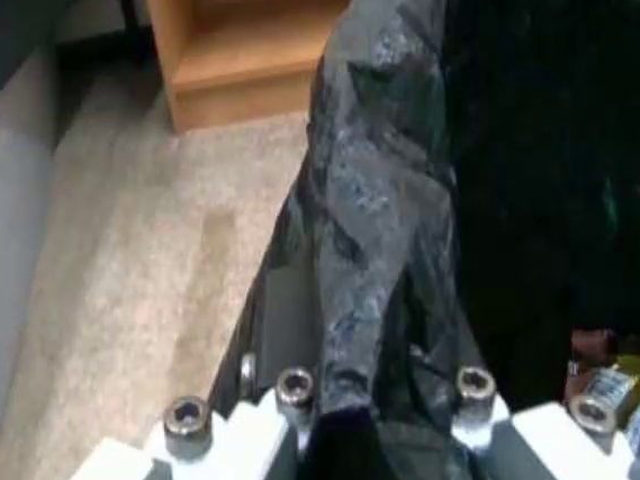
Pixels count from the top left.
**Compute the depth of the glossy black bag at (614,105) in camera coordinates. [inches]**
8 inches.

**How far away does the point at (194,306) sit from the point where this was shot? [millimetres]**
About 610 millimetres.

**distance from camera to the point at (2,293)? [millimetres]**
Around 561 millimetres.

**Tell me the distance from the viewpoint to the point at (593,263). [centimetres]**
Roughly 22 centimetres.

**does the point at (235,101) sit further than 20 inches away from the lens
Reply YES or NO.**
YES

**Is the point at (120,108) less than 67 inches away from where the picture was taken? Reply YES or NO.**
YES

